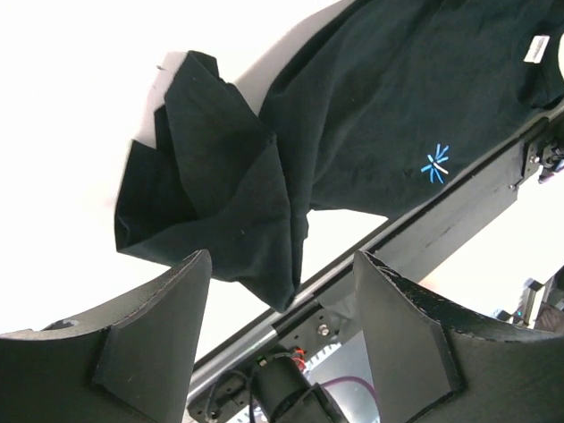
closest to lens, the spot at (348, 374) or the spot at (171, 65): The spot at (171, 65)
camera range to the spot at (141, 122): 24.3 centimetres
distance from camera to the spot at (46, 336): 6.1 centimetres
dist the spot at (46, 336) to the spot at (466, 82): 45.5 centimetres
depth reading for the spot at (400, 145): 38.4 centimetres
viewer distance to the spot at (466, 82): 39.9 centimetres
